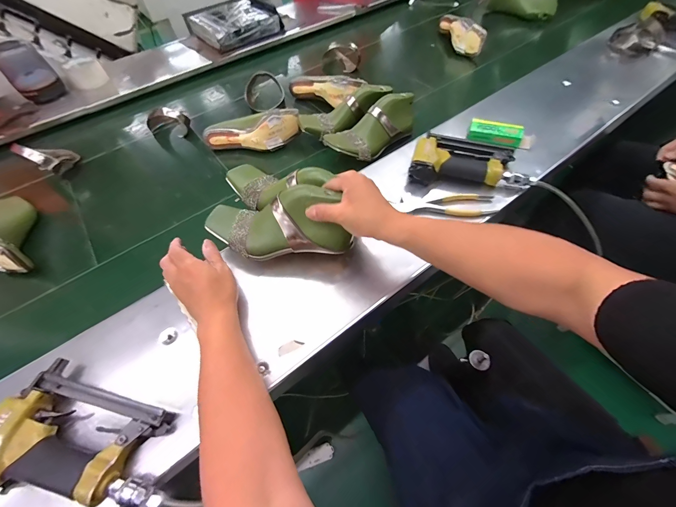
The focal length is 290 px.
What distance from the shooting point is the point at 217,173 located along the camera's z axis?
682 mm

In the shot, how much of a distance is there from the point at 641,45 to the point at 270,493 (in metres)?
1.343

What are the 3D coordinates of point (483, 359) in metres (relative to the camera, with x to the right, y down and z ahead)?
(0.289, 0.209, 0.579)

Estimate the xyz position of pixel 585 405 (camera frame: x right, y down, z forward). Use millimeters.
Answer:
(437, 269, 516)

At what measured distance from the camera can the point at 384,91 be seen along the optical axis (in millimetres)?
684

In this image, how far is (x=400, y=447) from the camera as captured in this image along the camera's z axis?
51.0 cm

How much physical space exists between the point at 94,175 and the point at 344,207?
2.365ft

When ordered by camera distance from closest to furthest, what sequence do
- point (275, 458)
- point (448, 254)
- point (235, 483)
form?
point (235, 483) → point (275, 458) → point (448, 254)

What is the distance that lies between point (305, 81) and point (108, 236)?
0.611m

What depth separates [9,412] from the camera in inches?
13.50

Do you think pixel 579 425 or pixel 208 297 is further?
pixel 579 425

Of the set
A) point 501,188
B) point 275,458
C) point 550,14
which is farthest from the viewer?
point 550,14

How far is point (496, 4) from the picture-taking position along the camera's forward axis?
1.111 metres

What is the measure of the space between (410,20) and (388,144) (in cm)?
100.4

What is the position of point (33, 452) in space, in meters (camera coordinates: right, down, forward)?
(-0.347, 0.227, 0.332)

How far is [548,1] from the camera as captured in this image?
1.041 meters

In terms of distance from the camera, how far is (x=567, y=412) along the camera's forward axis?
0.503 m

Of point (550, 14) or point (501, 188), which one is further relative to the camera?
point (550, 14)

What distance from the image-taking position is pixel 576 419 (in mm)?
485

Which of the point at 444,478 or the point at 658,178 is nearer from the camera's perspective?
the point at 444,478

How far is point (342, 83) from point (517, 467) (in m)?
0.843

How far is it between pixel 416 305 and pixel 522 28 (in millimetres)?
1140

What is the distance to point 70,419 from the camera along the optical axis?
0.368 metres
